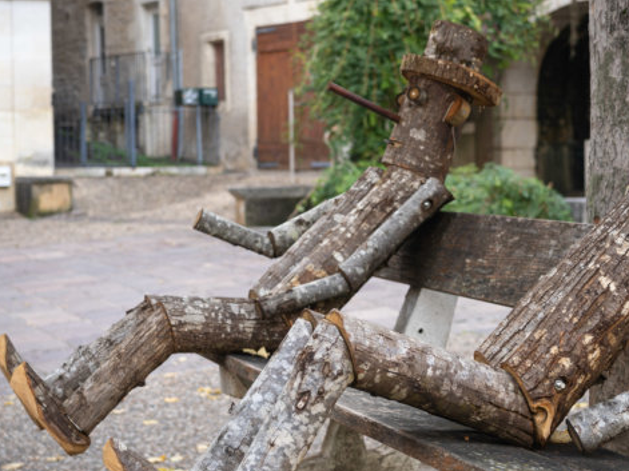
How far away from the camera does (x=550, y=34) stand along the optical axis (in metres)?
16.0

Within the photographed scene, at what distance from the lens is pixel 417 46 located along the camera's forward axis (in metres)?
13.0

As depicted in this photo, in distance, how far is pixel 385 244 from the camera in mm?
3287

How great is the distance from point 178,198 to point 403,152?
1472 centimetres

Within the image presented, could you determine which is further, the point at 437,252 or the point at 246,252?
the point at 246,252

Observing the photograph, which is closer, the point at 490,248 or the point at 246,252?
the point at 490,248

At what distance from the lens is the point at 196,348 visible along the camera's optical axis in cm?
313

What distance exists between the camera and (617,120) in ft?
11.3

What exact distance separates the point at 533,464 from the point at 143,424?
145 inches

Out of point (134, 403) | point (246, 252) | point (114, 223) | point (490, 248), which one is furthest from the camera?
point (114, 223)

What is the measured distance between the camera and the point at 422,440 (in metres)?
2.38

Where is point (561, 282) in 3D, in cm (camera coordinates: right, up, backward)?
(51, -10, -254)

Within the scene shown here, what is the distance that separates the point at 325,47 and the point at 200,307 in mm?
10563

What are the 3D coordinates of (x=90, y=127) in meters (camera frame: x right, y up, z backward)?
(-4.27, 2.07, -24.02)

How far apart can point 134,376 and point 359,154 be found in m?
10.6

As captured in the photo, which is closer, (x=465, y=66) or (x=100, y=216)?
(x=465, y=66)

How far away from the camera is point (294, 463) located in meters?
2.20

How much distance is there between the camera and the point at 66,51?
2618cm

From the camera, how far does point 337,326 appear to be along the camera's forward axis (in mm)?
2223

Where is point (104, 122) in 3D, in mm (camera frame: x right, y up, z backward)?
(-3936, 2140, -23667)

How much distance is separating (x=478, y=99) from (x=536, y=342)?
114 cm

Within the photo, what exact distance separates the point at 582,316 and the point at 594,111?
121 cm

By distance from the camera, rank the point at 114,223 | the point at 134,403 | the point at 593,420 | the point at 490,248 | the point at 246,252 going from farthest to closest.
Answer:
the point at 114,223 → the point at 246,252 → the point at 134,403 → the point at 490,248 → the point at 593,420
